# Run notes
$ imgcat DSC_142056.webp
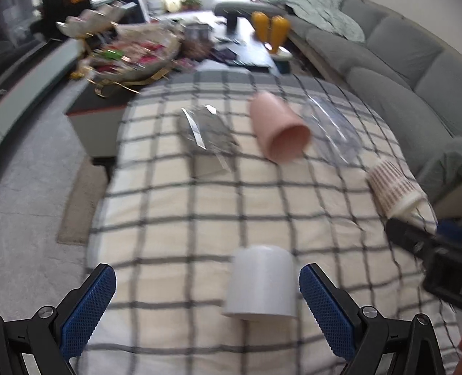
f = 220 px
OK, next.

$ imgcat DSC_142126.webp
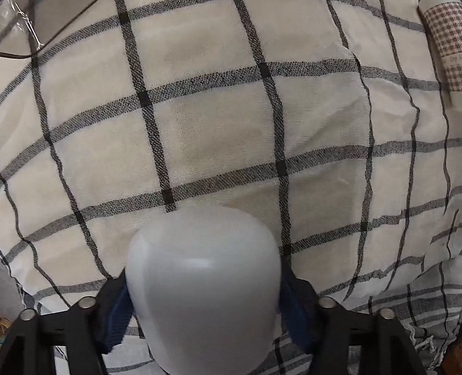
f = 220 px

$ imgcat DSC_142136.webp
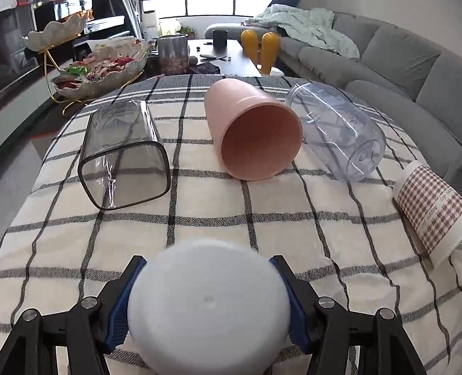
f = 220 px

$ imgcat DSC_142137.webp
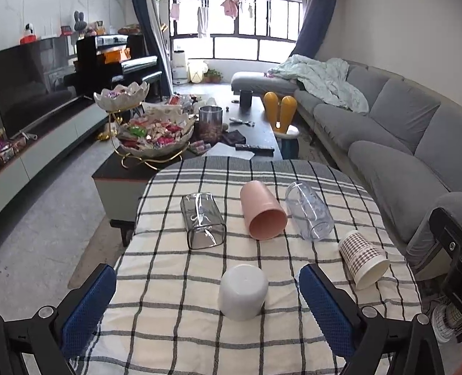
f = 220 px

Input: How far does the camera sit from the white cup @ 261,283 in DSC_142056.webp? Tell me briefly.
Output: Estimated at 169 mm.
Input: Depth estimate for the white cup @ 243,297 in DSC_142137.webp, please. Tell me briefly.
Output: Estimated at 250 mm.
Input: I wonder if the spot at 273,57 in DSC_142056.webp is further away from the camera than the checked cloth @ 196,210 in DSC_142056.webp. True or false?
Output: True
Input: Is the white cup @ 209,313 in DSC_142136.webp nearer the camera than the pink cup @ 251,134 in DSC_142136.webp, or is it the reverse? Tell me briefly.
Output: Closer: the white cup
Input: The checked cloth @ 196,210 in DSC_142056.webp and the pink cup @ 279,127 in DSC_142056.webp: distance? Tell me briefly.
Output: Close to 151 mm.
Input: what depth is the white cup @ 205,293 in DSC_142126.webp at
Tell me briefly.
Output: 73 mm from the camera.
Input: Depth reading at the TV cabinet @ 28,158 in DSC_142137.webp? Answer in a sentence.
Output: I'd say 1007 mm.
